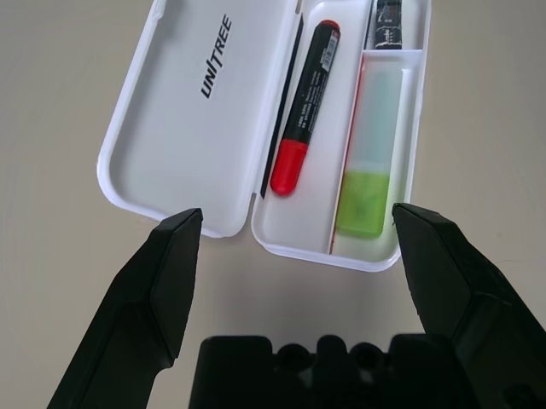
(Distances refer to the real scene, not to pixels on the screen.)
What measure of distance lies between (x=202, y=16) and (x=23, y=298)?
224 mm

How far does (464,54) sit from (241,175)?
0.165 metres

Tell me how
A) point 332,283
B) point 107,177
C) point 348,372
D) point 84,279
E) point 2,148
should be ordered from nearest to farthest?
1. point 348,372
2. point 107,177
3. point 332,283
4. point 84,279
5. point 2,148

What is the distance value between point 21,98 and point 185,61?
217mm

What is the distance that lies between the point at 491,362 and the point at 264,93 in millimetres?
190

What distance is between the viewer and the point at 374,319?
0.590 feet

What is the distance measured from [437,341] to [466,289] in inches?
0.79

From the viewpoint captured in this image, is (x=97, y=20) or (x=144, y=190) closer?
(x=144, y=190)

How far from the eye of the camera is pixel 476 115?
203mm

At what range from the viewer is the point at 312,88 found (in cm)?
21.5

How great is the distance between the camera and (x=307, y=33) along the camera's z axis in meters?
0.240

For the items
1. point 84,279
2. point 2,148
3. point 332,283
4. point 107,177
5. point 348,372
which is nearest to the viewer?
point 348,372

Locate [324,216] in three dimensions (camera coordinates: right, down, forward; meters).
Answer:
(0.031, 0.006, 0.200)

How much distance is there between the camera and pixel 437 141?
203 mm

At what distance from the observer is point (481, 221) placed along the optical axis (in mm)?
184

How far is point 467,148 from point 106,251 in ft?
0.792

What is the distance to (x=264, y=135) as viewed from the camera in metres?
0.214

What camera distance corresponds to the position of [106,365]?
68mm

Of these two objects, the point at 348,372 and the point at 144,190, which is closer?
the point at 348,372

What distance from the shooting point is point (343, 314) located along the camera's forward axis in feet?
0.603

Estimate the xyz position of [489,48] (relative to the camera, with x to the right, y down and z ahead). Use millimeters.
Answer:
(139, -102, 214)

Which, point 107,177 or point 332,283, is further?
point 332,283

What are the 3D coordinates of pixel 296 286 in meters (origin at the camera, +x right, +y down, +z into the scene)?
(0.014, 0.046, 0.193)
